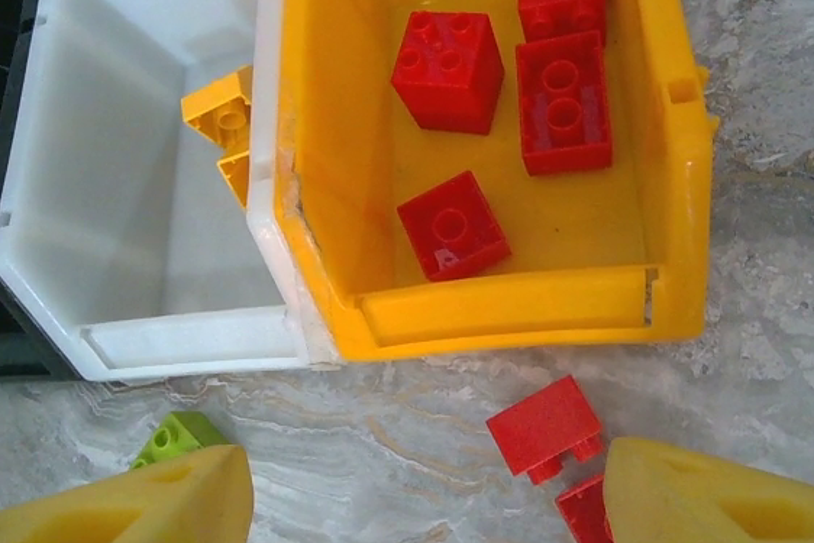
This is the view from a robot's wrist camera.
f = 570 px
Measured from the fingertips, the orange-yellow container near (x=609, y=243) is 5.6 in away.
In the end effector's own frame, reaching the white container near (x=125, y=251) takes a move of 5.3 in to the left, 1.4 in down and 6.4 in forward.
